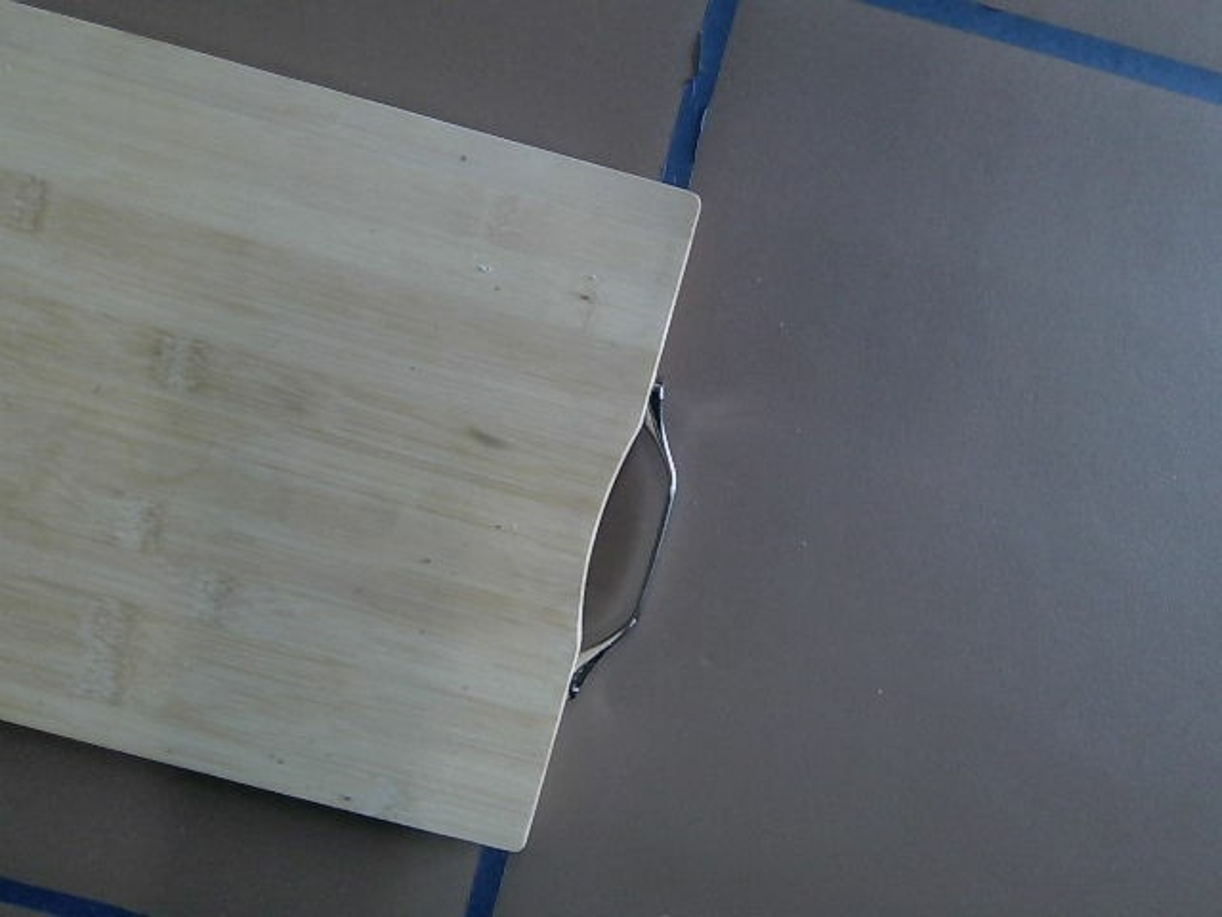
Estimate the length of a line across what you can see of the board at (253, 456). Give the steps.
Real size ≈ 24.1 cm
Edge pixels: (169, 763), (352, 97)
Size in the image = sqrt((352 - 169)^2 + (763 - 97)^2) = 691 px
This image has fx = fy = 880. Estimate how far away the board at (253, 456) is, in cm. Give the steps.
Depth = focal length * real size / size in the image = 880 * 24.1 / 691 = 30.7 cm
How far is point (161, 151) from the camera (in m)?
0.29
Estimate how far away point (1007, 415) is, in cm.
31.9
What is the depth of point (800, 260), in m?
0.31
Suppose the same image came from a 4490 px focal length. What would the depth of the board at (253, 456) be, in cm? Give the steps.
Depth = focal length * real size / size in the image = 4490 * 24.1 / 691 = 156.6 cm
